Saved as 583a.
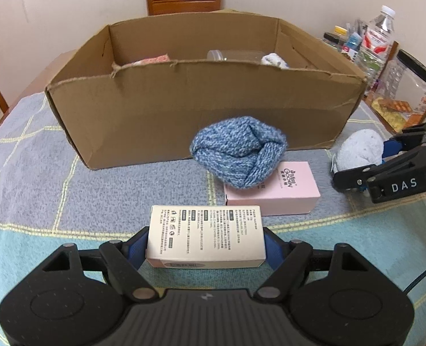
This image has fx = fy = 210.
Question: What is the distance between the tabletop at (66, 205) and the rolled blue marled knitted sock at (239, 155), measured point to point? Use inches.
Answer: 7

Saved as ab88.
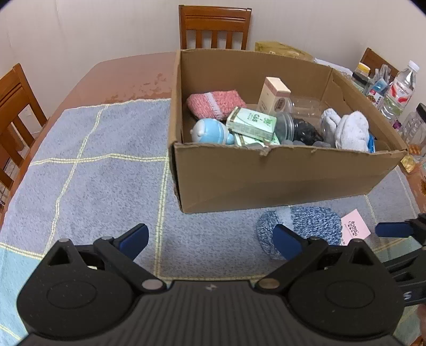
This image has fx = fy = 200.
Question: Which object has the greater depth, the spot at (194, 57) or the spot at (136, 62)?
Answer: spot at (136, 62)

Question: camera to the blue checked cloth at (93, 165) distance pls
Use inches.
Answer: 10

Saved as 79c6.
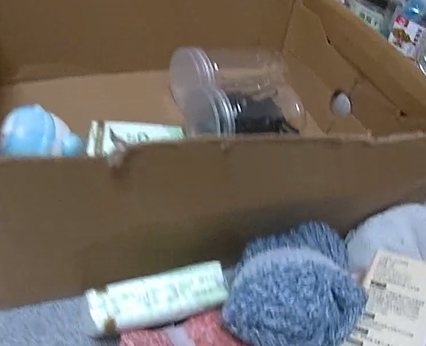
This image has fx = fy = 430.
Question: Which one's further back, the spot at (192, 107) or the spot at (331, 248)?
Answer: spot at (192, 107)

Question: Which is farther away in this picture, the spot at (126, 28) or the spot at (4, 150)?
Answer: spot at (126, 28)

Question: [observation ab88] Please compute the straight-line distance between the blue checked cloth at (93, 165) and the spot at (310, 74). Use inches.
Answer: 15

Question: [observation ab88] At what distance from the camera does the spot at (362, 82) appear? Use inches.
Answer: 15

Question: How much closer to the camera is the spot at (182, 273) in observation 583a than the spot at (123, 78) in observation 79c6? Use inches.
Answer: 9

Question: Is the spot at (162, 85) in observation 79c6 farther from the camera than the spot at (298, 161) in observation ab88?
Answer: Yes

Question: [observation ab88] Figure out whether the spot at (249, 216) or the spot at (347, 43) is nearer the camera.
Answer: spot at (249, 216)

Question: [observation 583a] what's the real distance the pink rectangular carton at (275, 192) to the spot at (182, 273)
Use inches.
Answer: 4

